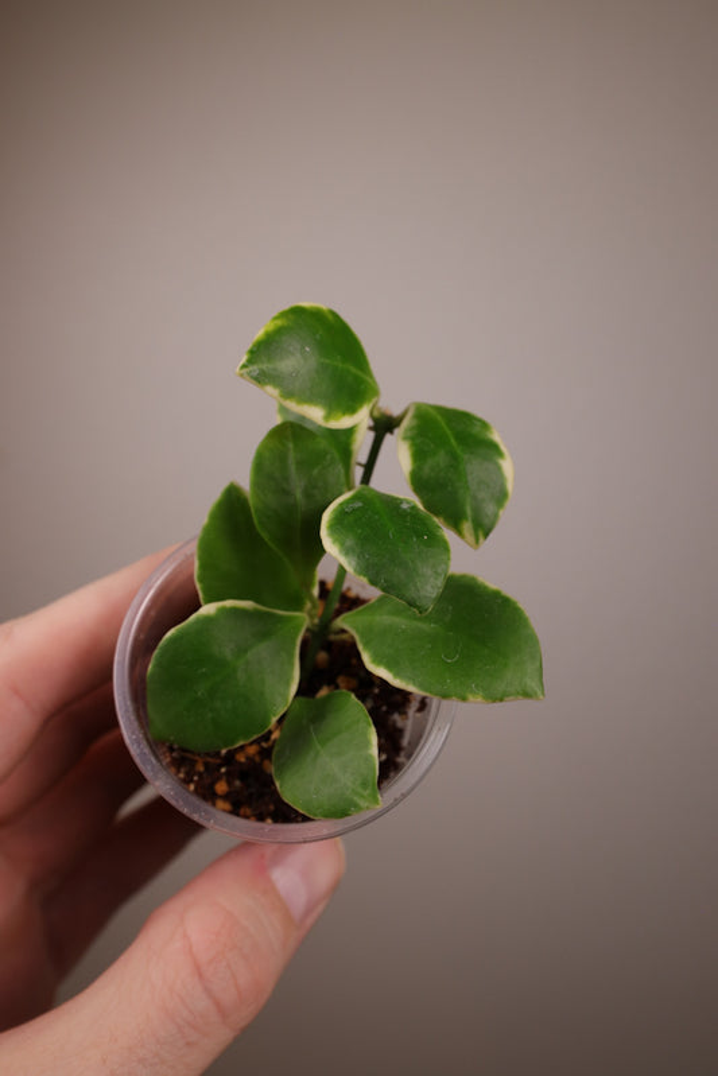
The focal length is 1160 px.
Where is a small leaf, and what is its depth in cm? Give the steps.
Position in the image: (453, 643)
Edge pixels: (337, 624), (539, 656)
Span in pixels = sqrt((539 - 337)^2 + (656 - 624)^2) = 205 px
Physical span ≈ 3.3 cm
Depth = focal length * physical span / span in pixels = 1160 * 3.3 / 205 = 18.7 cm
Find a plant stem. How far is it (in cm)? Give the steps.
Position in the image: (340, 575)
Edge pixels: (305, 675), (385, 414)
Span in pixels = sqrt((385 - 305)^2 + (675 - 414)^2) = 273 px
Physical span ≈ 4.5 cm
Depth = focal length * physical span / span in pixels = 1160 * 4.5 / 273 = 19.1 cm
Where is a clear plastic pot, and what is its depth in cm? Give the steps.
Position in the image: (131, 711)
Edge pixels: (117, 644), (389, 808)
Span in pixels = sqrt((389 - 117)^2 + (808 - 644)^2) = 318 px
Physical span ≈ 6.0 cm
Depth = focal length * physical span / span in pixels = 1160 * 6.0 / 318 = 21.9 cm
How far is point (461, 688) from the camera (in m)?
0.18
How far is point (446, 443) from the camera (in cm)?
17.3
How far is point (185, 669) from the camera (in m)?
0.19
